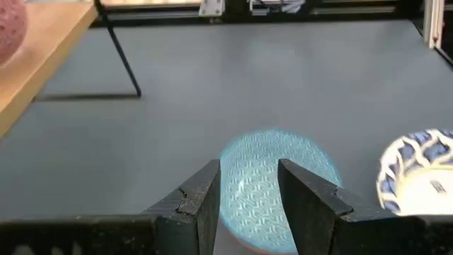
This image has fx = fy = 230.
Prompt: Tell me: right or left, which direction moves the gripper toward the patterned bowl at pixel (x=252, y=213)?
Response: right

Prompt: Getting the light wooden board at pixel (x=60, y=20) to the patterned bowl at pixel (x=252, y=213) means moving it which way on screen, right or left?
Response: right

Prompt: Direction in the image for moving the light wooden board at pixel (x=60, y=20) to the patterned bowl at pixel (x=252, y=213)? Answer up or down.
Response: down

